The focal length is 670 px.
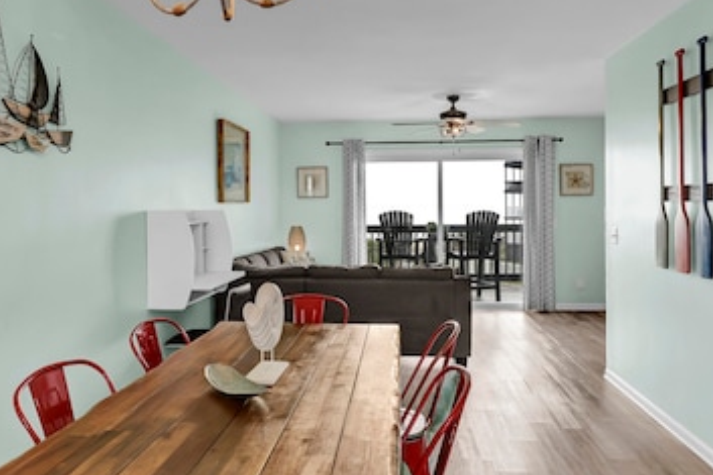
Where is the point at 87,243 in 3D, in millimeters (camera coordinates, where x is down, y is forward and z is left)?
(26, 3182, 1292)

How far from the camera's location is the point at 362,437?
164 centimetres

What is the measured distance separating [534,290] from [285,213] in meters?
3.23

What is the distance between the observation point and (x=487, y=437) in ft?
12.4

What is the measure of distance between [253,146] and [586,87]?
11.0 ft

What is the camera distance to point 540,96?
6.62 meters

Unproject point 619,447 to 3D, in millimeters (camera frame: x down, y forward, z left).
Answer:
(1098, 3630, -1373)

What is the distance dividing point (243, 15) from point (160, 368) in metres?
2.26

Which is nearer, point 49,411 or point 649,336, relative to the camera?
point 49,411

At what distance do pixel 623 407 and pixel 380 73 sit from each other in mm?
3014

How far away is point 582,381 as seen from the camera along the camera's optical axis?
4.98 meters

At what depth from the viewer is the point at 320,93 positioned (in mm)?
6356

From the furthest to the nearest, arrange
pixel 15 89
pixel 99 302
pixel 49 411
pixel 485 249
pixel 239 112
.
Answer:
1. pixel 485 249
2. pixel 239 112
3. pixel 99 302
4. pixel 15 89
5. pixel 49 411

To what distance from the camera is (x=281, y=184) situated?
8676mm

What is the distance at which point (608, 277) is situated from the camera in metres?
5.07

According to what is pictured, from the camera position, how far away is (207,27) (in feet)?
13.2

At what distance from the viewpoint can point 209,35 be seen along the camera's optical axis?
4.22 metres

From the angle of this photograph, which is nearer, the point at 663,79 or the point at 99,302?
the point at 99,302

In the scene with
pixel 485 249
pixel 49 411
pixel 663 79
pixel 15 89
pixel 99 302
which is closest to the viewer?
pixel 49 411

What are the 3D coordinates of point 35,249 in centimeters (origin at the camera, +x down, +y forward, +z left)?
(5, 273, 133)

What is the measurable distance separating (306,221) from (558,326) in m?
3.35

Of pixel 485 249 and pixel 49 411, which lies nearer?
pixel 49 411

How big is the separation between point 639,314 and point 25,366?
141 inches
